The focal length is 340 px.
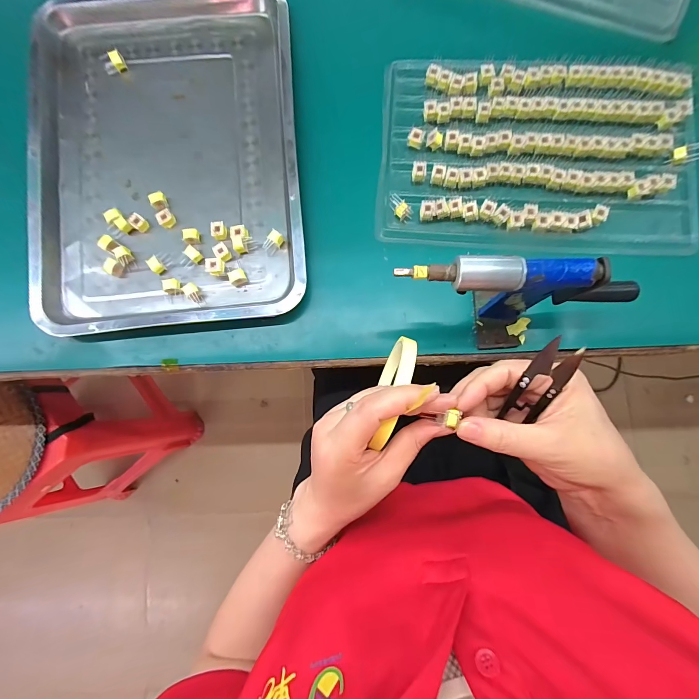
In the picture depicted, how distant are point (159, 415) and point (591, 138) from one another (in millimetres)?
1010

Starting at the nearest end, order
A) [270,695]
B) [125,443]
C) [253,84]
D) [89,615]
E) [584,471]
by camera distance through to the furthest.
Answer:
[270,695] < [584,471] < [253,84] < [125,443] < [89,615]

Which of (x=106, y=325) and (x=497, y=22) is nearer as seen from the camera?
(x=106, y=325)

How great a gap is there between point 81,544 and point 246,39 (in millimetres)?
1341

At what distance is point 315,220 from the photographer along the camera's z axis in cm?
38.4

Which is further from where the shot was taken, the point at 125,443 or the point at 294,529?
the point at 125,443

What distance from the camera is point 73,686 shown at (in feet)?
3.401

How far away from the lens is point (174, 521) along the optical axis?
1089 millimetres

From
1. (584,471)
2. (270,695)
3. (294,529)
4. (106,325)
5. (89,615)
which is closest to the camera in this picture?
(270,695)

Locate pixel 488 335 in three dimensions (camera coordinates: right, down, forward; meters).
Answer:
(0.143, -0.013, 0.351)

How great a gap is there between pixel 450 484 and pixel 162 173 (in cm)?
46.7

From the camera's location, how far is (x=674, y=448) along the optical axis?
3.279 feet

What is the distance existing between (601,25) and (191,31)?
0.465 meters

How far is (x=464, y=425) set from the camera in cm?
22.2

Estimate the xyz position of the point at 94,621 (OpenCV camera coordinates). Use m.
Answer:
(-0.766, 0.820, 0.990)

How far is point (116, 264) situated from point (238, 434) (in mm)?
833

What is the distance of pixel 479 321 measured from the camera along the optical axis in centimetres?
35.4

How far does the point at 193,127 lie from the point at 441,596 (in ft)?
1.669

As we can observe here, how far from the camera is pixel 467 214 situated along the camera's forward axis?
35.8 cm

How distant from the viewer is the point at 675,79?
365 millimetres

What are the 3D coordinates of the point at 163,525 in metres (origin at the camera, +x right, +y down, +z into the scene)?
(-0.600, 0.571, 1.077)

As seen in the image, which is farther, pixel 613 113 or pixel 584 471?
pixel 613 113

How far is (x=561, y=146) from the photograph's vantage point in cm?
36.3
